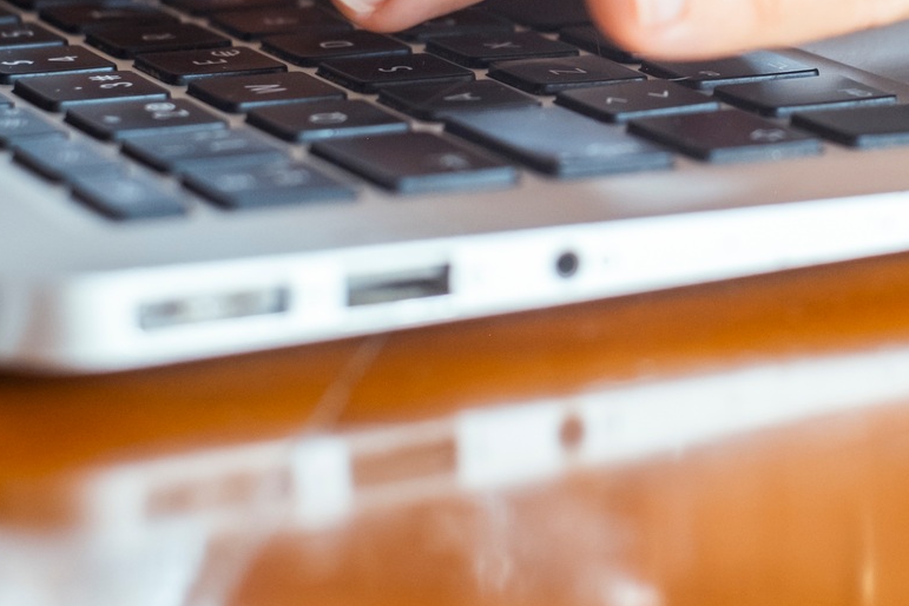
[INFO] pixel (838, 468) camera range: 33.4 cm
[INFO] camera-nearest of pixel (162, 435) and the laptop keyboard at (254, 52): pixel (162, 435)
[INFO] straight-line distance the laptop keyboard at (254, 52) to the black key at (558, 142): 6.4 cm
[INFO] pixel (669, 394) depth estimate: 34.9 cm
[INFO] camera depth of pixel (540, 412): 34.5 cm
